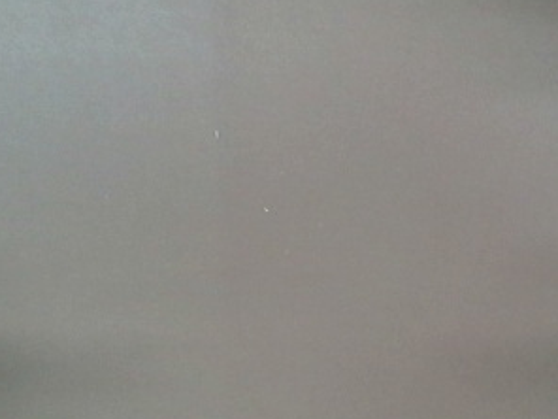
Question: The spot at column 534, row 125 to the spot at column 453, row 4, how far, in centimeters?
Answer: 10.8 cm

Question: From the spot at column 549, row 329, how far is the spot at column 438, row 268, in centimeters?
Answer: 10.3 cm

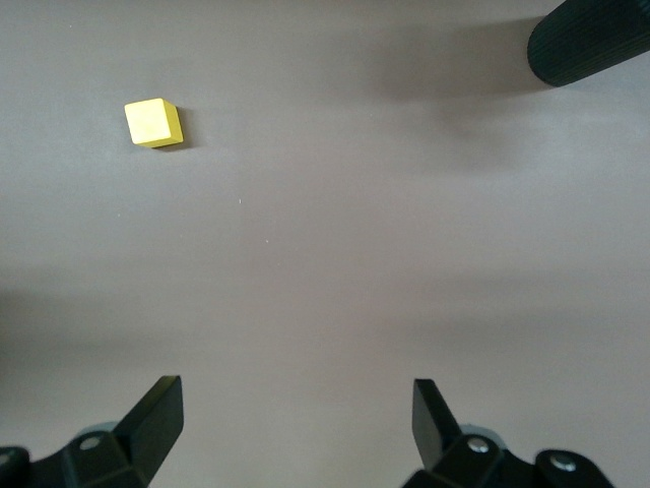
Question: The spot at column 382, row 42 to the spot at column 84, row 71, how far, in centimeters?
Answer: 40.4 cm

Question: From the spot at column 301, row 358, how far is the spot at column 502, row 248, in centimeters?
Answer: 33.8 cm

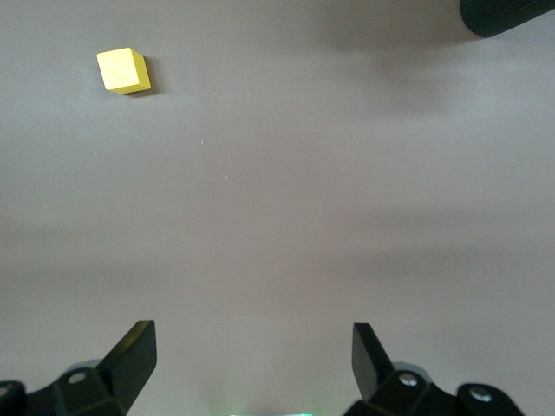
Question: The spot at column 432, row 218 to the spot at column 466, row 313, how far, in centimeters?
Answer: 19.8 cm

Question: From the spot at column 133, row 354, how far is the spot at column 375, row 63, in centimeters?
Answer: 52.1 cm

